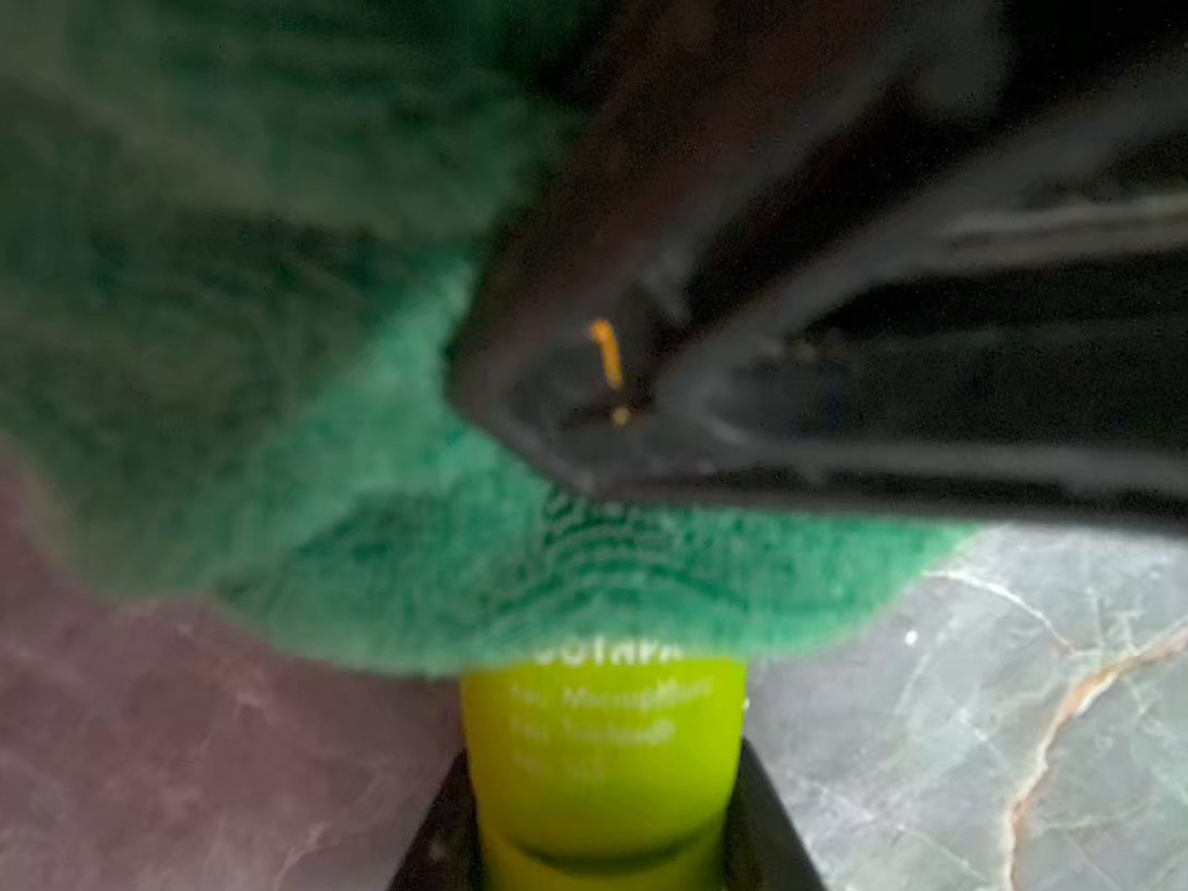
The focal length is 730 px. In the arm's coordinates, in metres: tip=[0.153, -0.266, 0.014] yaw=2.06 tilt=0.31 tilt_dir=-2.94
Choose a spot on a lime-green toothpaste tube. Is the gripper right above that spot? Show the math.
Lime-green toothpaste tube: at (605, 729)
Where the gripper would land: (603, 778)
Offset right in the image ≈ -0.002 m
Offset up in the image ≈ 0.022 m
Image right, in the arm's axes = (cos(yaw), sin(yaw)) = (cos(2.06), sin(2.06)) = (-0.470, 0.883)
Image up, in the arm's axes = (-sin(yaw), cos(yaw)) = (-0.883, -0.470)
Move = offset right × image right + offset up × image up = -0.002 × (-0.470, 0.883) + 0.022 × (-0.883, -0.470) = (-0.018, -0.012) m
Goal = tip + move = (0.153, -0.266) + (-0.018, -0.012) = (0.135, -0.278) m
Distance to move = √((-0.018)² + (-0.012)²) = 0.022 m
Lined up (within 0.02 m)? 0.022 ≥ 0.02, so no
